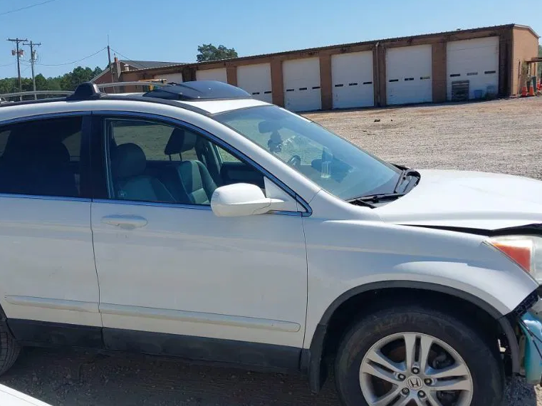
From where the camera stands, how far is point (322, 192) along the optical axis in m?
3.40

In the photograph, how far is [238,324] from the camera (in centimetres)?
347

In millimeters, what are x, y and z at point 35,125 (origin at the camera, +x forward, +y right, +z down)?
(4043, -1554, -515)

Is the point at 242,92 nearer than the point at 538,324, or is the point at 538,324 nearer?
the point at 538,324

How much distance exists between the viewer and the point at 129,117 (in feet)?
12.5

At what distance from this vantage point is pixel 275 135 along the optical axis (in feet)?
13.1

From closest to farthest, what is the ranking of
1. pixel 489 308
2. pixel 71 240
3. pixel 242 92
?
pixel 489 308 → pixel 71 240 → pixel 242 92

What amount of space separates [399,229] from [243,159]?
955 millimetres

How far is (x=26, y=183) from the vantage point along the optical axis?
156 inches

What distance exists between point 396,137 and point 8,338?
1684cm

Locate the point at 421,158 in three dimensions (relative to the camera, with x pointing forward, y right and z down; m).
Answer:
(14.07, 3.33, -0.98)

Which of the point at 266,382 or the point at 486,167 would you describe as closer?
the point at 266,382

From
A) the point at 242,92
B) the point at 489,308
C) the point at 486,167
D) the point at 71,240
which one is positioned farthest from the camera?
the point at 486,167

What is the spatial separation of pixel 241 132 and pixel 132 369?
1946 mm

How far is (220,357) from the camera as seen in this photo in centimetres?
357

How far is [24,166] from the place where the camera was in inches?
157

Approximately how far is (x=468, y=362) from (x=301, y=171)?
1354 mm

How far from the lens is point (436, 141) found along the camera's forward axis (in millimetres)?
17595

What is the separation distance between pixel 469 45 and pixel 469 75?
1.84 metres

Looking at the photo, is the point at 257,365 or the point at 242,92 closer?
the point at 257,365

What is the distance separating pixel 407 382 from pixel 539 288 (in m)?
0.80

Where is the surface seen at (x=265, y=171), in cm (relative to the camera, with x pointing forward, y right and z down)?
(348, -3, -18)

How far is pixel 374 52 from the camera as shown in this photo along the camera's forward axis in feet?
138
